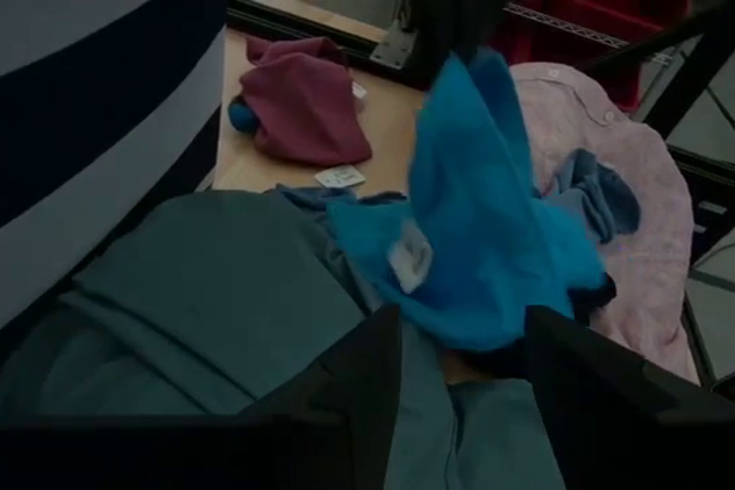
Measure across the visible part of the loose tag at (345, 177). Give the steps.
True size ~ 5.3 cm
Endpoints: (315, 177), (364, 177)
Size in pixels = 364 - 315 = 49 px
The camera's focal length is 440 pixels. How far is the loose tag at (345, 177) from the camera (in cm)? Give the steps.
Distance from the camera = focal length * true size / size in pixels = 440 * 5.3 / 49 = 47.6 cm
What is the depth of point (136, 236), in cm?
24.8
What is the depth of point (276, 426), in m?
0.036
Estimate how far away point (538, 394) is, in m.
0.097
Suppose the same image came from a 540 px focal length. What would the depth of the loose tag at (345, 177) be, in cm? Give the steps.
Distance from the camera = focal length * true size / size in pixels = 540 * 5.3 / 49 = 58.4 cm
